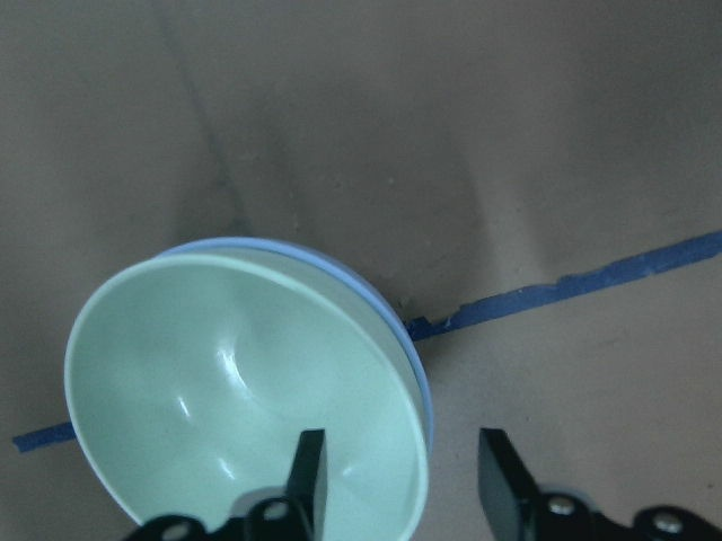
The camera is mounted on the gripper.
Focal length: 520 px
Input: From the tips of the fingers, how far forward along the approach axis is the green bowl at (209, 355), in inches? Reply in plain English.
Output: Projected onto the approach axis, the distance from the fingertips to the green bowl at (209, 355) comes to 3.0 in.
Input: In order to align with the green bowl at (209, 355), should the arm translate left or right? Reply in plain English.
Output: In the photo, the green bowl at (209, 355) is found to the left of the gripper.
